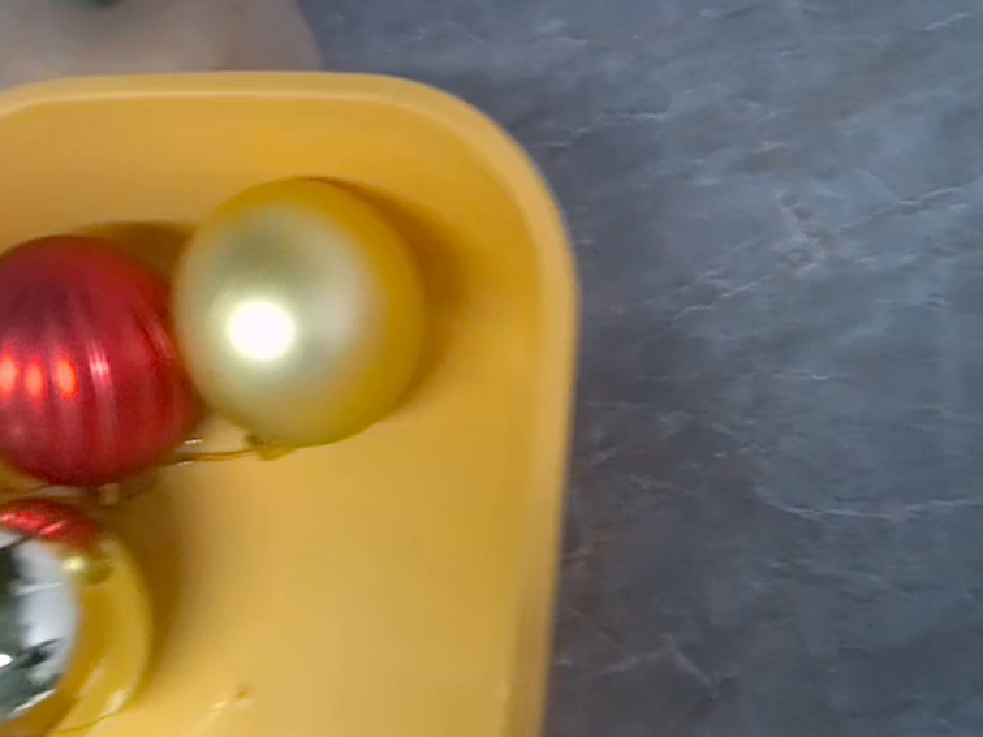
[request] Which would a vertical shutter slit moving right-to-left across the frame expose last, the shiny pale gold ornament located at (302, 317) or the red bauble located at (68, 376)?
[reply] The red bauble
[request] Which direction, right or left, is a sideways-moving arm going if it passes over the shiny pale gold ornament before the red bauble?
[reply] Left
